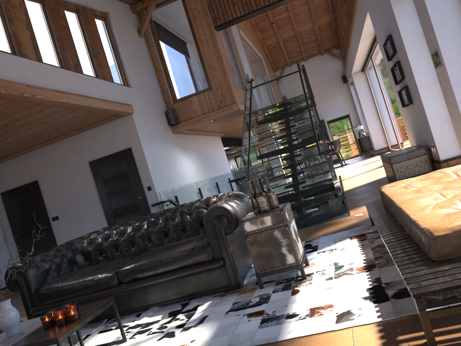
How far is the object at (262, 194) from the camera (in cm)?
337.9
